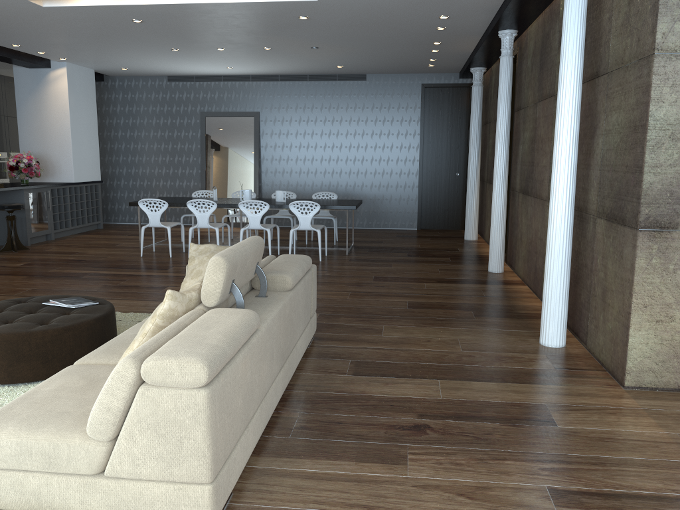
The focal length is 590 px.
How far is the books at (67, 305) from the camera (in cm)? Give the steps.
Edges: (43, 302), (97, 304)
Real size ≈ 38.5 cm
Size in the image = √((97 - 43)² + (304 - 302)²) = 54 px
Depth = focal length × real size / size in the image = 590 × 38.5 / 54 = 420.6 cm
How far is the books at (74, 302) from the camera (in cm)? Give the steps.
Edges: (43, 303), (98, 303)
Real size ≈ 39.5 cm
Size in the image = 98 - 43 = 55 px
Depth = focal length × real size / size in the image = 590 × 39.5 / 55 = 423.7 cm
